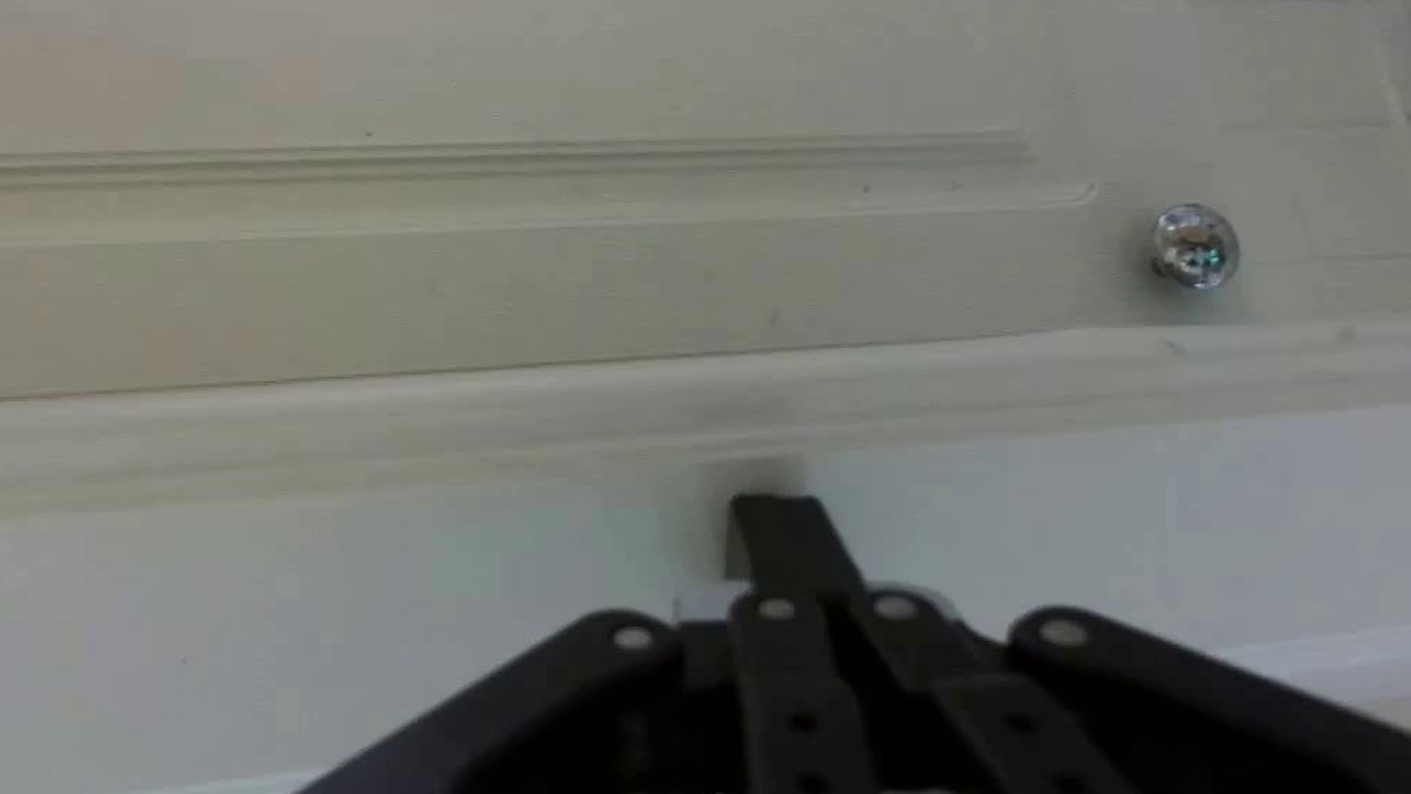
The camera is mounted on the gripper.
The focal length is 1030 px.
In the real world, how wide is the shiny knob? (Unit: millimetres)
29
Find the real distance, not the image one, between the shiny knob near x=1194, y=245 and the panelled door near x=393, y=296. (Unit: millimetres)
272
